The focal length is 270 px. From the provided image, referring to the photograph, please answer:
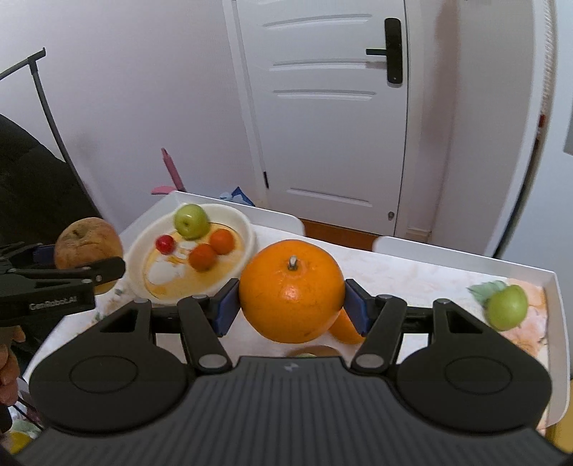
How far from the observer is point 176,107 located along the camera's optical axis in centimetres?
93.3

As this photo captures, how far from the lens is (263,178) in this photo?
5.076ft

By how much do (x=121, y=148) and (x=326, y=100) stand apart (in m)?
0.859

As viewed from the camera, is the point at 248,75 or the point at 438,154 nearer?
the point at 438,154

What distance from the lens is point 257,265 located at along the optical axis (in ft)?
0.413

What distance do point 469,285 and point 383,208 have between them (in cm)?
107.5

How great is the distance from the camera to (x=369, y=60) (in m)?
0.891

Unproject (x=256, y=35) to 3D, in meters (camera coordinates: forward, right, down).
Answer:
(1.007, -0.158, -0.866)

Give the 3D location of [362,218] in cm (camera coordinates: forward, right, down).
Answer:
(141.9, 38.7, -2.4)

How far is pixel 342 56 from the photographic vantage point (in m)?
0.928

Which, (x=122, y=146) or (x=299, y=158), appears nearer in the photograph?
(x=122, y=146)

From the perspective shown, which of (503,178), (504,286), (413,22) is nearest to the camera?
(504,286)

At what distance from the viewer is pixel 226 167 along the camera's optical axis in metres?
1.306

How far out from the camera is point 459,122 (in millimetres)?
701

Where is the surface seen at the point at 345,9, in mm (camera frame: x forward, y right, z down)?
(786, 213, -841)

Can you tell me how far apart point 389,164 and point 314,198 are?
47.7 centimetres

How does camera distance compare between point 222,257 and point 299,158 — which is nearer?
point 222,257

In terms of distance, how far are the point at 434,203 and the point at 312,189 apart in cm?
64.8

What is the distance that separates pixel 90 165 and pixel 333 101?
39.03 inches

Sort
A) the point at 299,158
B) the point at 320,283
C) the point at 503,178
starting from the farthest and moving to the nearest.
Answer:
1. the point at 299,158
2. the point at 503,178
3. the point at 320,283

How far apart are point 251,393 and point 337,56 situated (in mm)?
1166

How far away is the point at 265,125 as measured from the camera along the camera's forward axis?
1313 mm

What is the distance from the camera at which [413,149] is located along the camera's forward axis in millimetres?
1043
